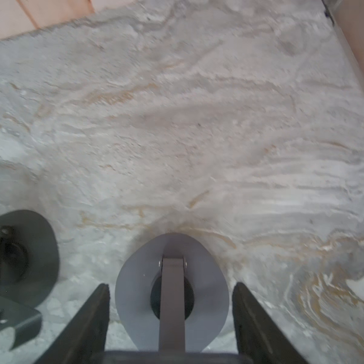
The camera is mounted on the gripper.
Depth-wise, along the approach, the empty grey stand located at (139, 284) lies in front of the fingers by 4.6 cm.
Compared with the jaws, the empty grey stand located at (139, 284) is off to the left.
